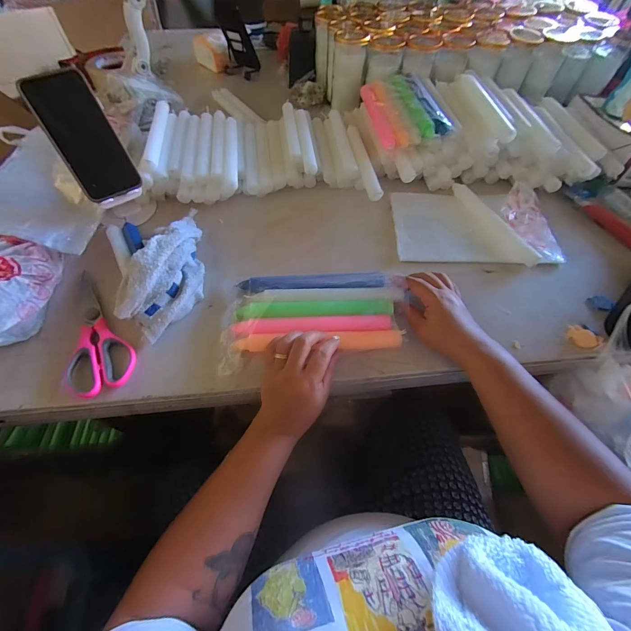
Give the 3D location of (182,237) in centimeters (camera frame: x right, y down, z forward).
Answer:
(-19.1, -11.2, 45.4)

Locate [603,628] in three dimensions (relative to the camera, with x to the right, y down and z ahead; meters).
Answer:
(0.145, 0.158, 0.160)

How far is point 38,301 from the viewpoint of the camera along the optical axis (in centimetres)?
42.5

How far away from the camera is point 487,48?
0.657 meters

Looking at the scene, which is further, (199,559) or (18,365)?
(18,365)

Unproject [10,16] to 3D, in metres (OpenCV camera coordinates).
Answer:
(-0.873, -0.854, 0.905)

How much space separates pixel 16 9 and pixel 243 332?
1.311 m

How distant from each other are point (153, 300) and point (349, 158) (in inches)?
15.86

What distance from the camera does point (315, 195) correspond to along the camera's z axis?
1.850 feet

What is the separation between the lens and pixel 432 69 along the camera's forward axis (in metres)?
0.675

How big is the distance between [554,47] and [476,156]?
1.223 feet

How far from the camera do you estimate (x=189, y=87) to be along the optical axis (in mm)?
886

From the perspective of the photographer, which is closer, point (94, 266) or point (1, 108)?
point (94, 266)

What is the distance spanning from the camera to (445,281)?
41.3cm

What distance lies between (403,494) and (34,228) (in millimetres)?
645

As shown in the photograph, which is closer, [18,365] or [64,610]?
[18,365]

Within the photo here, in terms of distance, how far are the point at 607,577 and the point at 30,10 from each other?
1709mm

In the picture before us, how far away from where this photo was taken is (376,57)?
0.685 m

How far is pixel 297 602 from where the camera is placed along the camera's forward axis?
8.46 inches

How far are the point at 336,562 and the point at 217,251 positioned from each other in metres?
0.436

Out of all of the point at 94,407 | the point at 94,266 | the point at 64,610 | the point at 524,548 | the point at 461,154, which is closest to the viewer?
the point at 524,548

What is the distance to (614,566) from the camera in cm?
23.4

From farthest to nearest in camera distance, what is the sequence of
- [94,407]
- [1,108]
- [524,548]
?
[1,108] → [94,407] → [524,548]
